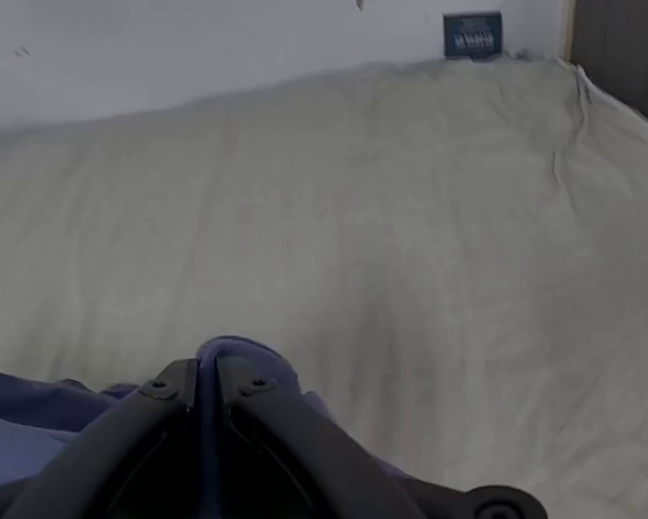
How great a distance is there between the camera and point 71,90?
0.912m

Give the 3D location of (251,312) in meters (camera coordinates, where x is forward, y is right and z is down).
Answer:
(0.498, -0.090, 0.069)

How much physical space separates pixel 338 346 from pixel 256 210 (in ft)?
0.884

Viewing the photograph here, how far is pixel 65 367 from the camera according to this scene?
0.442 m

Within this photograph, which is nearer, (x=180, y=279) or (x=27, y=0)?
(x=180, y=279)

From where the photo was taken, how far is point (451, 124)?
0.717 metres

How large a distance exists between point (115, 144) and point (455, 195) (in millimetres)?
759

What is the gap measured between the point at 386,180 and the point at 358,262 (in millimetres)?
173

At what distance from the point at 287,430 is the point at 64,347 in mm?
525

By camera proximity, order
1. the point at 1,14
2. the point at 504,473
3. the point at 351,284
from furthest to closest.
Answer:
1. the point at 1,14
2. the point at 351,284
3. the point at 504,473

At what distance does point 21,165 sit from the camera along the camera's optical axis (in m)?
0.801

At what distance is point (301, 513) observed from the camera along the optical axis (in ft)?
0.226

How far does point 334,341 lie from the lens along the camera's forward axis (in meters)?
0.465

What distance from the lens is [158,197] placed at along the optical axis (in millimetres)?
664

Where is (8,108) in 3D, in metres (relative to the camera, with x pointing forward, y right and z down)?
(0.917, -1.001, -0.469)

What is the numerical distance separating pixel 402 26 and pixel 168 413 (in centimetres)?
104.8

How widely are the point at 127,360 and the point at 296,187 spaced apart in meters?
0.375

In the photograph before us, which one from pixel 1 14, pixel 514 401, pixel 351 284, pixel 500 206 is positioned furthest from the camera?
pixel 1 14

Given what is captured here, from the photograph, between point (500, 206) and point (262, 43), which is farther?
point (262, 43)

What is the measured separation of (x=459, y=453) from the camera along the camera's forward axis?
0.374 metres

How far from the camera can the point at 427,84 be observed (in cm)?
83.3

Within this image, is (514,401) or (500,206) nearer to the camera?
(514,401)

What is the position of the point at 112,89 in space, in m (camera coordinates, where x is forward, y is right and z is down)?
(0.933, -0.589, -0.480)
